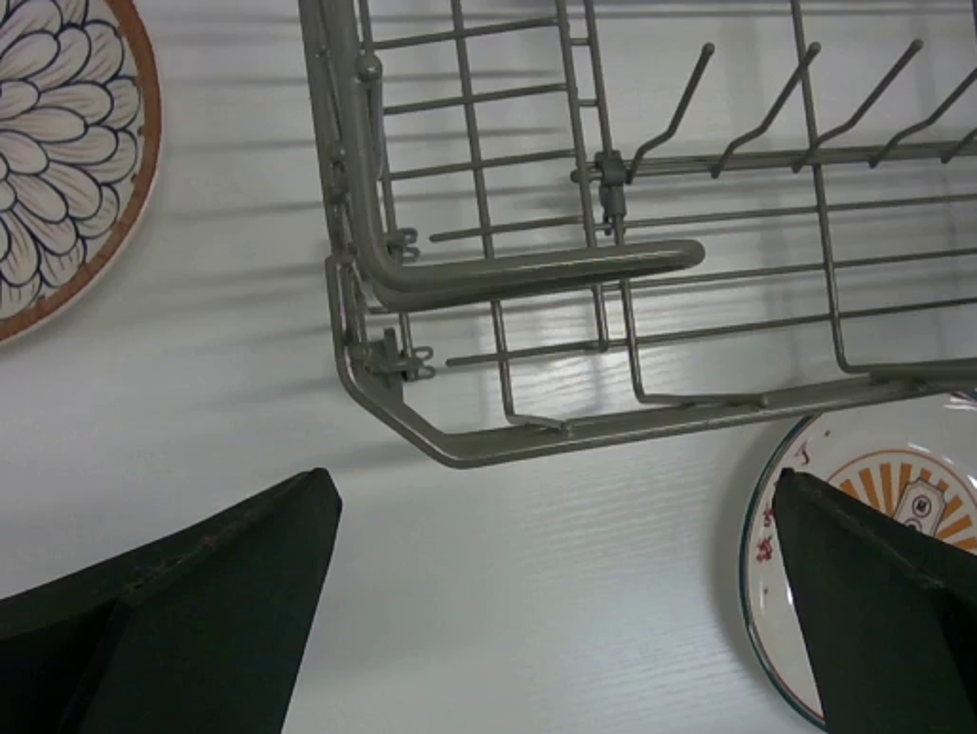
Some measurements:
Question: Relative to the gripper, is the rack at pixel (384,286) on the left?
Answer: yes

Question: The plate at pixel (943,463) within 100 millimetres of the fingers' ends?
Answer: no

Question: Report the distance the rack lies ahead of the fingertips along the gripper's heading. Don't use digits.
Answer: twenty-four millimetres

